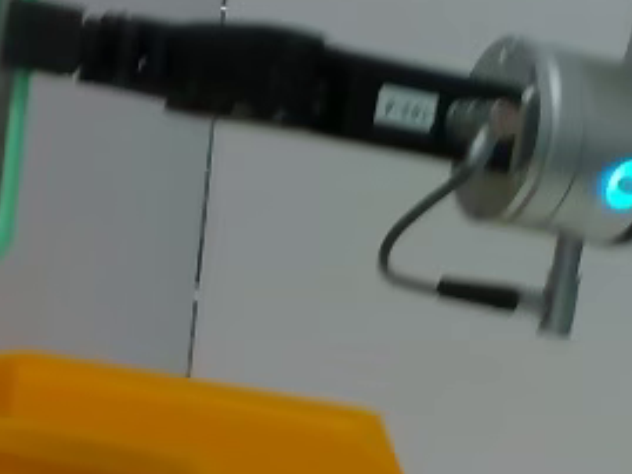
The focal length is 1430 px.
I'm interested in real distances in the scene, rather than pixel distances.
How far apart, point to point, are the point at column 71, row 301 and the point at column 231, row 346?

around 150mm

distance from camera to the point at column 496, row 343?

around 857mm

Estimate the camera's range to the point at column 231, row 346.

around 925mm

